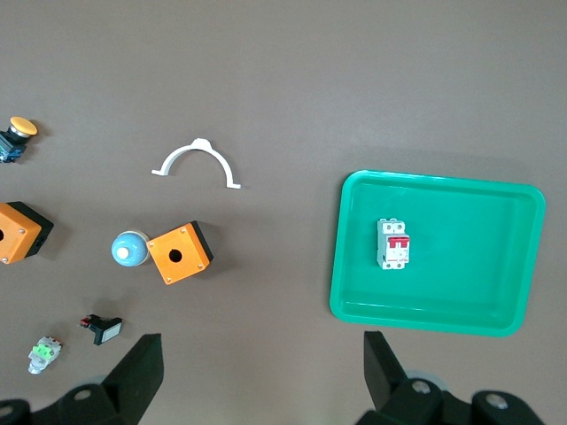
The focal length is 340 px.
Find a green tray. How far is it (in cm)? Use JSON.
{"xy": [473, 230], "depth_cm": 58.7}
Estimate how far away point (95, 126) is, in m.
0.586
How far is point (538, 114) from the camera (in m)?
0.556
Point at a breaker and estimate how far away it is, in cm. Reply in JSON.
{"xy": [392, 257], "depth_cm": 53.5}
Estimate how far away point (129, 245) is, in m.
0.579
